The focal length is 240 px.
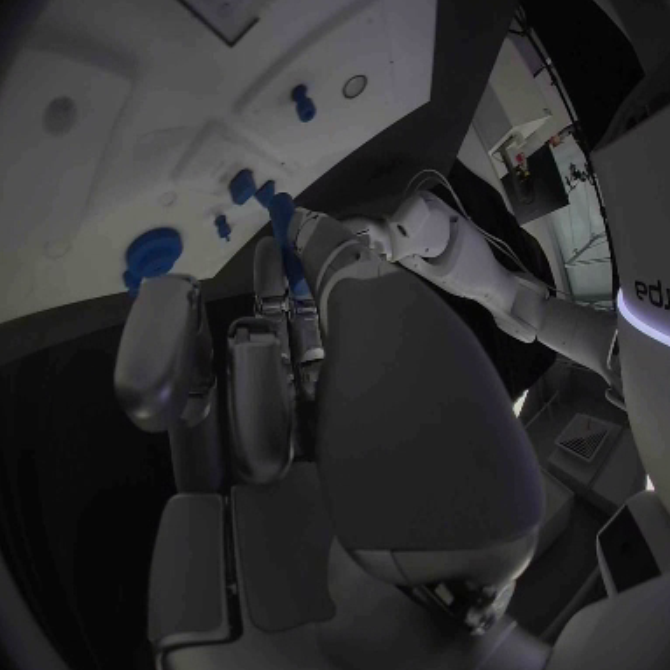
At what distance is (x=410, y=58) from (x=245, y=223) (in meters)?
0.24

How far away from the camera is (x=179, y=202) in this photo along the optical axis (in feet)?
0.57

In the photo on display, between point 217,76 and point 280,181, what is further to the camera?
point 280,181

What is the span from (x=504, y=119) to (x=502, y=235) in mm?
589

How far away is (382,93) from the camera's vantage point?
17.1 cm

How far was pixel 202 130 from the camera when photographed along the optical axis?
124mm

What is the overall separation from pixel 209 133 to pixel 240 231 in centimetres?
16.5

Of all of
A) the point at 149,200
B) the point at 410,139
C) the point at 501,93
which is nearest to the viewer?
the point at 149,200

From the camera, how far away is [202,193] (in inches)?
7.13

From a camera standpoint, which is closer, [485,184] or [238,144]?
[238,144]

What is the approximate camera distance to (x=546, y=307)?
363mm

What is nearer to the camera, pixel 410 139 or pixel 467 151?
pixel 410 139

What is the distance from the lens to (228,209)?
22.8 cm

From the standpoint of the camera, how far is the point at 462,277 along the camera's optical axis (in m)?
0.36

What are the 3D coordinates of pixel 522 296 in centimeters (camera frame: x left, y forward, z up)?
(-38.2, 38.8, 5.9)

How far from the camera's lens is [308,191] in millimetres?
301

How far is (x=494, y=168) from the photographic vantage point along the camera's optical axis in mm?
1114

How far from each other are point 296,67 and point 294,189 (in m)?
0.16

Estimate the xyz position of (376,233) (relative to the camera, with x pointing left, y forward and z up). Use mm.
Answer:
(-60, 324, 117)

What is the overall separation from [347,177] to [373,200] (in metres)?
0.17

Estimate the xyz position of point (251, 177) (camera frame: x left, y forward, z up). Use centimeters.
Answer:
(7.6, 18.6, 11.1)

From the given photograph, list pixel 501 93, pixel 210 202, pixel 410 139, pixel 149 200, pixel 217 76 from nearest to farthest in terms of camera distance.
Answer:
1. pixel 217 76
2. pixel 149 200
3. pixel 210 202
4. pixel 410 139
5. pixel 501 93

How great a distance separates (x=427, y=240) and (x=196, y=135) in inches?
12.19
